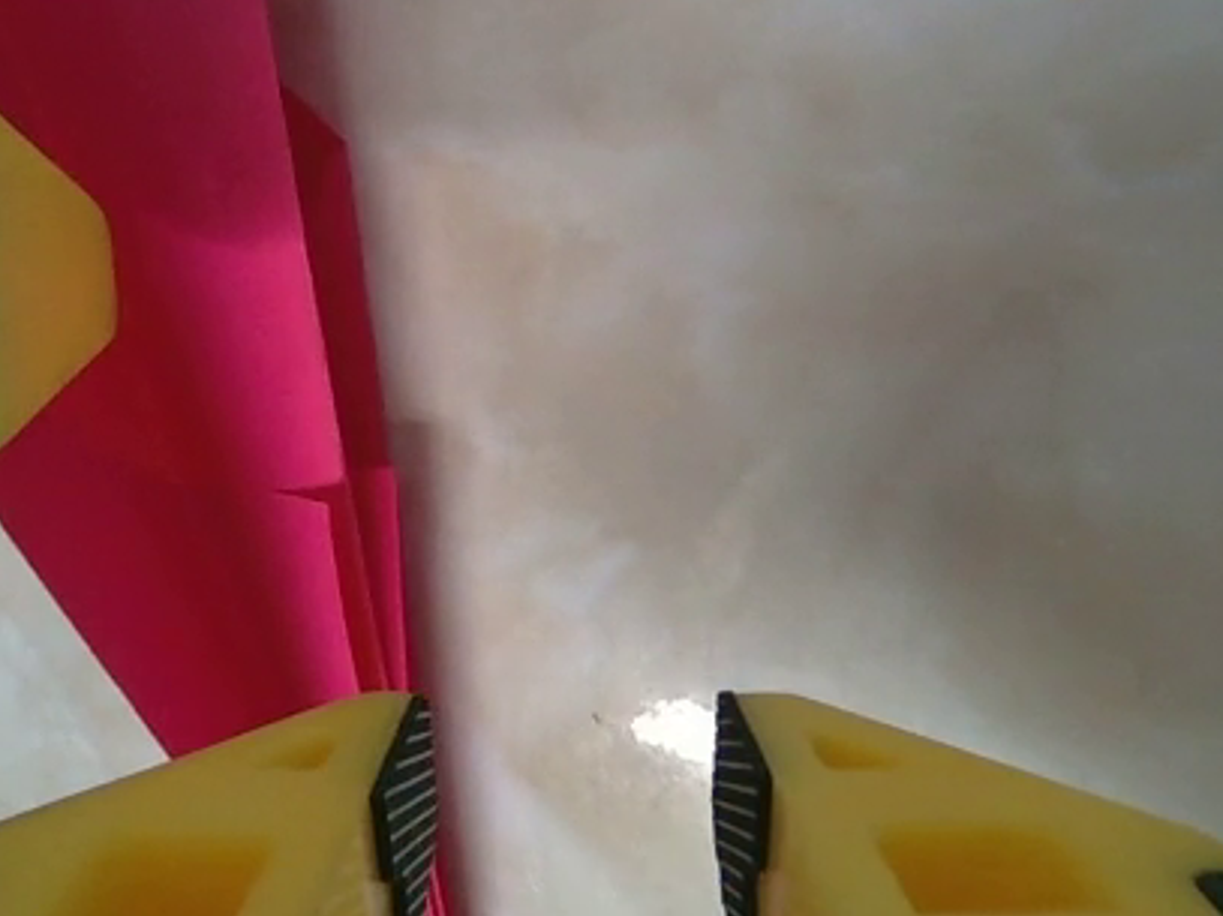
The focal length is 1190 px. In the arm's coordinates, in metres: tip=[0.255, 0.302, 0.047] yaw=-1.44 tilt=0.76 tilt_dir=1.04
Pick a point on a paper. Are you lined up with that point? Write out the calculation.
Paper: pixel (196, 500)
Going straight down, the gripper lands at: (784, 640)
Gap right in the picture ≈ -0.082 m
Gap up in the picture ≈ 0.008 m
Picture right, in the arm's axes = (cos(yaw), sin(yaw)) = (cos(-1.44), sin(-1.44)) = (0.130, -0.991)
Picture up, in the arm's axes = (-sin(yaw), cos(yaw)) = (0.991, 0.130)
Move = gap right × picture right + gap up × picture up = -0.082 × (0.130, -0.991) + 0.008 × (0.991, 0.130) = (-0.003, 0.082) m
New position = tip + move = (0.255, 0.302) + (-0.003, 0.082) = (0.252, 0.384) m
Length of the move = √((-0.003)² + 0.082²) = 0.082 m
Lined up (within 0.02 m)? 0.082 ≥ 0.02, so no
